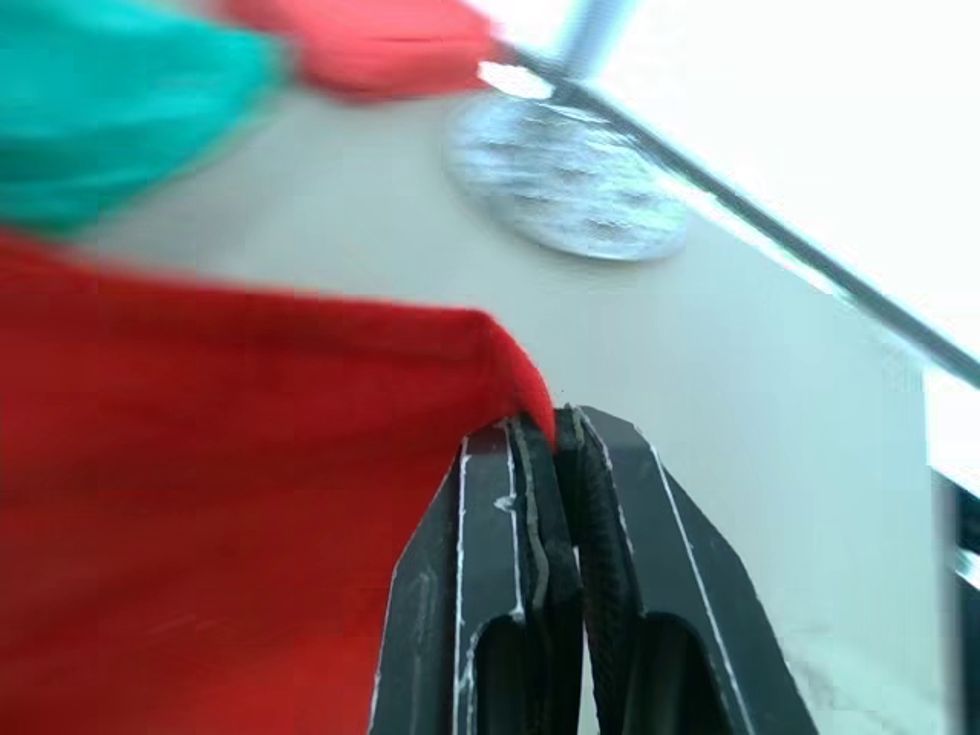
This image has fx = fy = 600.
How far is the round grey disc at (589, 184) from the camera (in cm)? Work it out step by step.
Actual size ~ 21.8 cm
Endpoints: (449, 149), (685, 208)
Size in pixels = sqrt((685 - 449)**2 + (208 - 149)**2) = 243 px
Distance from the camera = focal length * actual size / size in pixels = 600 * 21.8 / 243 = 53.8 cm
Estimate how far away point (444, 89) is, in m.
0.528
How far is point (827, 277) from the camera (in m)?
0.583
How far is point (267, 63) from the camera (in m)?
0.446
